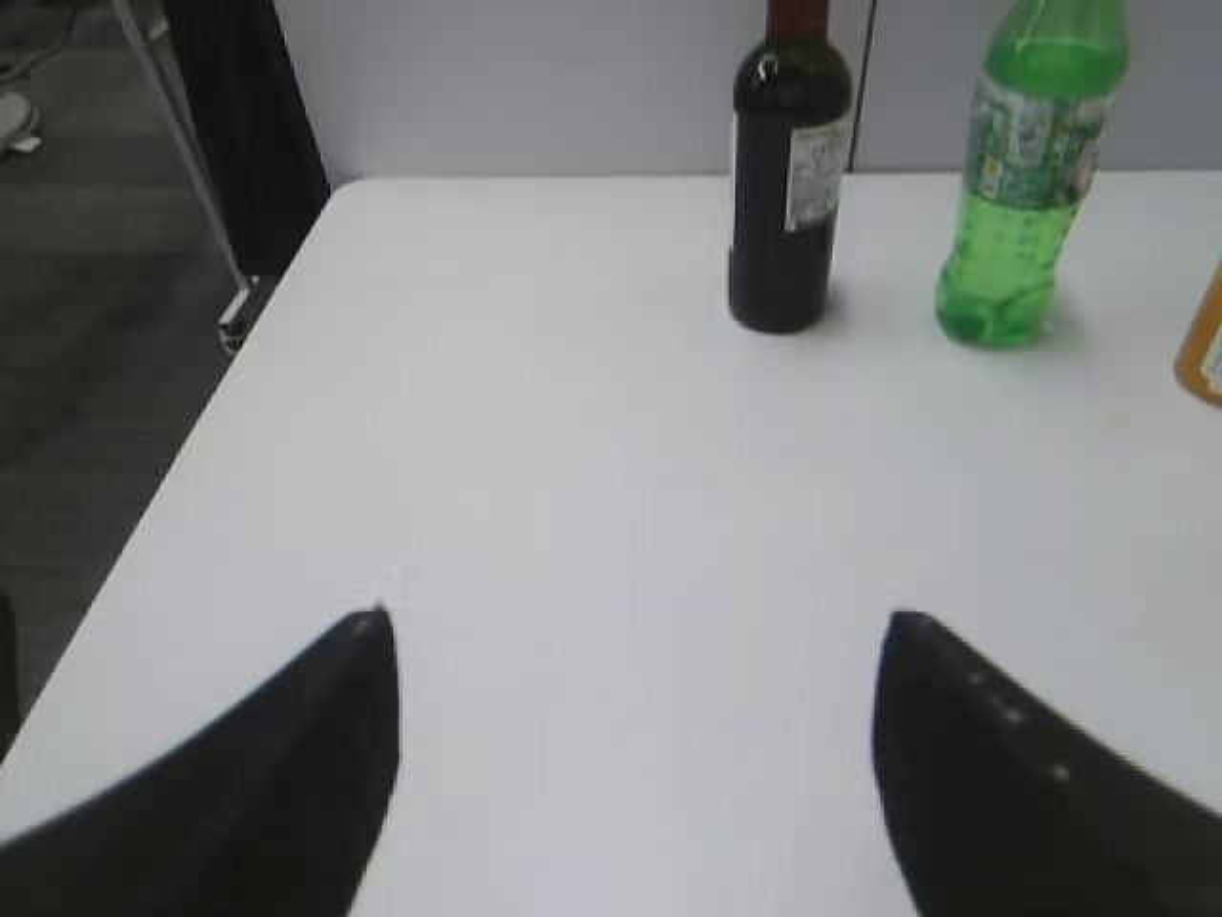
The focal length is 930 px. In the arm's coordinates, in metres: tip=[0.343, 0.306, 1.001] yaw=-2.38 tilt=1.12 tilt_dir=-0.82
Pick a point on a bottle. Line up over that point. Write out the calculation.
Bottle: pixel (1058, 56)
Spot straight below the gripper: below the picture
Gap right in the picture ≈ 0.197 m
Gap up in the picture ≈ 0.359 m
Picture right, in the arm's axes = (cos(yaw), sin(yaw)) = (cos(-2.38), sin(-2.38)) = (-0.724, -0.690)
Picture up, in the arm's axes = (-sin(yaw), cos(yaw)) = (0.690, -0.724)
Move = gap right × picture right + gap up × picture up = 0.197 × (-0.724, -0.690) + 0.359 × (0.690, -0.724) = (0.105, -0.396) m
Target = tip + move = (0.343, 0.306) + (0.105, -0.396) = (0.448, -0.090) m
Length of the move = √(0.105² + (-0.396)²) = 0.410 m
Lined up before the move (within 0.02 m)? 0.410 ≥ 0.02, so no
